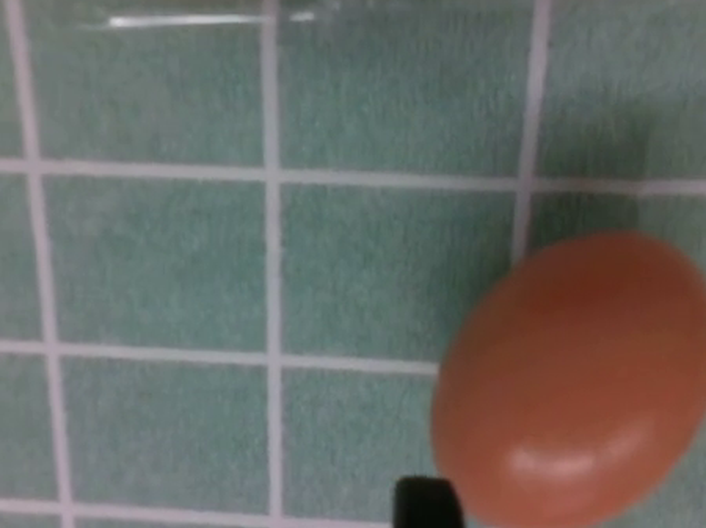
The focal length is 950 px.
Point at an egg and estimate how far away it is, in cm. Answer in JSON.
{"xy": [576, 379], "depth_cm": 16.9}
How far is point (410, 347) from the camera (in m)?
0.220
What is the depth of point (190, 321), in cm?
22.5
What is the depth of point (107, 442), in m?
0.242
